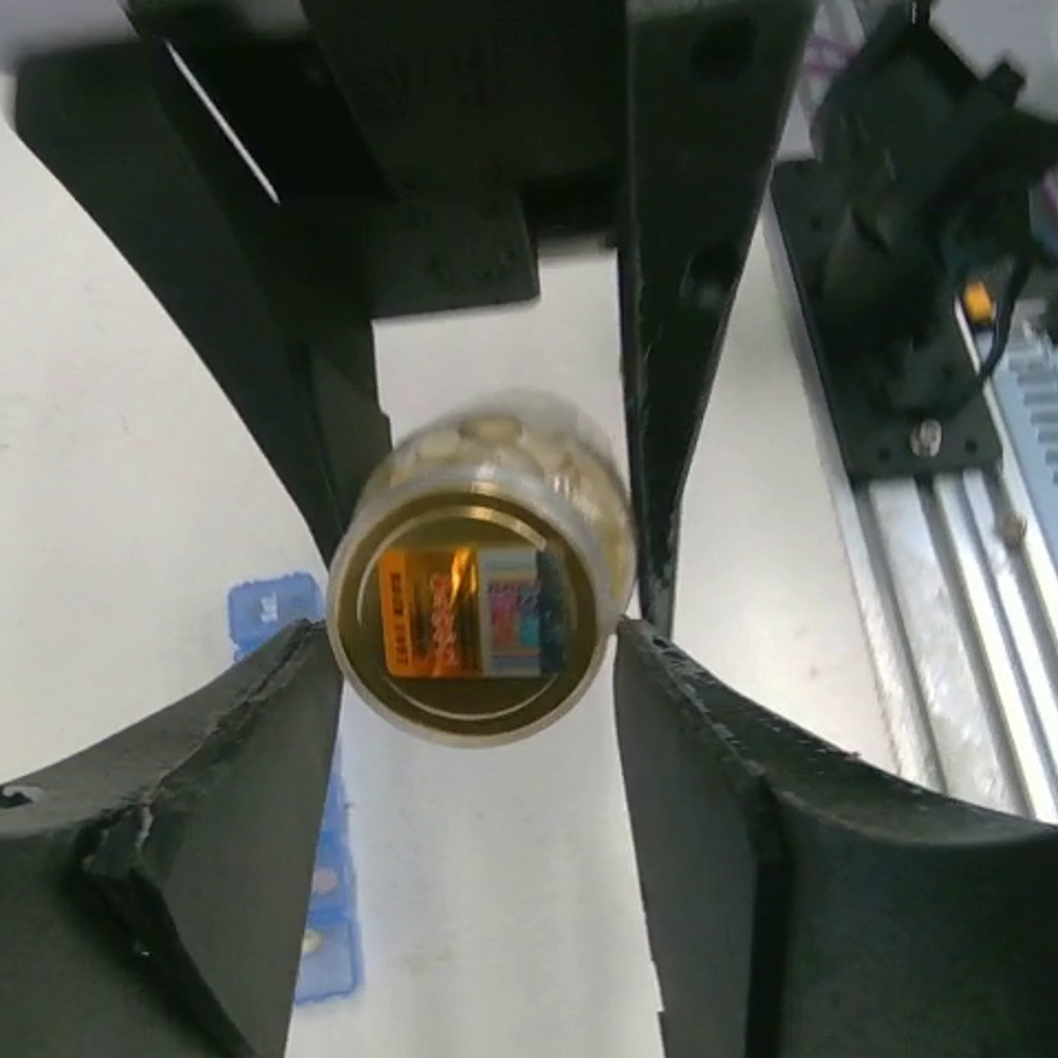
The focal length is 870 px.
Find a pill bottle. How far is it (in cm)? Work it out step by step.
Location: (483, 560)
Edges: (358, 508), (616, 623)
Span in the image = sqrt((616 - 358)^2 + (623 - 508)^2) = 282 px
True span ≈ 3.9 cm
Depth = focal length * true span / span in the image = 870 * 3.9 / 282 = 12.0 cm
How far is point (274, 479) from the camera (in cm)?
42.7
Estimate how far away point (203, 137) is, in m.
0.12
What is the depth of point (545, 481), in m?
0.12
